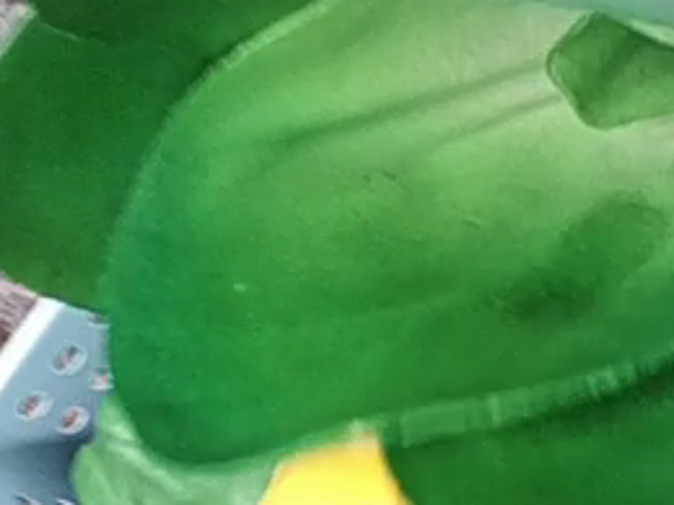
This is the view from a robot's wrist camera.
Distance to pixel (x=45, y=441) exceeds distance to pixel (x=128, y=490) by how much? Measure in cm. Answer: 2.8 centimeters
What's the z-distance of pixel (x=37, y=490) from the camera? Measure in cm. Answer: 21.0 centimeters
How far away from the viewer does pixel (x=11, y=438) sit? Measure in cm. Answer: 20.9 centimeters
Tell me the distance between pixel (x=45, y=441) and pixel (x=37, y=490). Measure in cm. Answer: 1.3 centimeters
